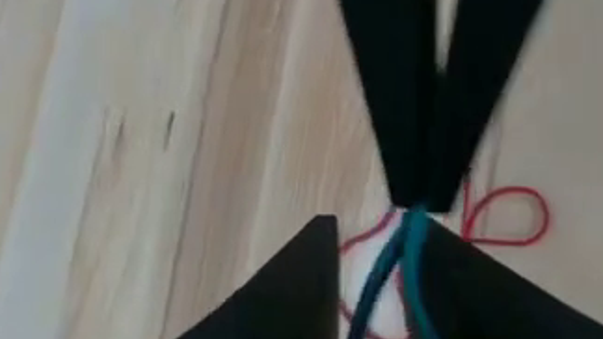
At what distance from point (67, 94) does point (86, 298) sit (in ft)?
0.326

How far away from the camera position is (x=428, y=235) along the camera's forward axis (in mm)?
95

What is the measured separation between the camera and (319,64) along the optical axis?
245 mm

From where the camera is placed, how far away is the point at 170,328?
250 millimetres

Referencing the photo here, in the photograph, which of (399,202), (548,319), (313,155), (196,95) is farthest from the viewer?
(196,95)

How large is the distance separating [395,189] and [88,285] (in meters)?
0.216

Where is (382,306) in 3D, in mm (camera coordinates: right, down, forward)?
(29, 49, 218)

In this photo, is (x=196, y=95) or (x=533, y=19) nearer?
(x=533, y=19)

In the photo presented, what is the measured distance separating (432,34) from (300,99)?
0.163 metres

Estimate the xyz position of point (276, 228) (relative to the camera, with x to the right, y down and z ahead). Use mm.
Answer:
(-10, 23, 240)

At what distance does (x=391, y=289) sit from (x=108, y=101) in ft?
0.523

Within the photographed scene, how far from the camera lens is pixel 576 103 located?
203 mm

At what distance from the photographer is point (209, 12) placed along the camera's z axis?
27.2 centimetres

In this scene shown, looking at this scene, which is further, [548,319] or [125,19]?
[125,19]

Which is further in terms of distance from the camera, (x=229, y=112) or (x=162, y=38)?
(x=162, y=38)

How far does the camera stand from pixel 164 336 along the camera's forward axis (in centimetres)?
25.1

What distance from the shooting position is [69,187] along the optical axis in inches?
11.22

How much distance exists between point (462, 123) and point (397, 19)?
0.056 ft

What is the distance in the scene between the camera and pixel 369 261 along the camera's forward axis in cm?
22.2

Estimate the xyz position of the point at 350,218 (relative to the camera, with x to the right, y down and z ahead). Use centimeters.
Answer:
(1.9, 1.8, 22.8)

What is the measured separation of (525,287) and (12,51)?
0.311 m

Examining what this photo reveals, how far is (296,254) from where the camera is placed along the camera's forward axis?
0.088m

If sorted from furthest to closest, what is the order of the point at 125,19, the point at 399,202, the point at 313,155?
1. the point at 125,19
2. the point at 313,155
3. the point at 399,202
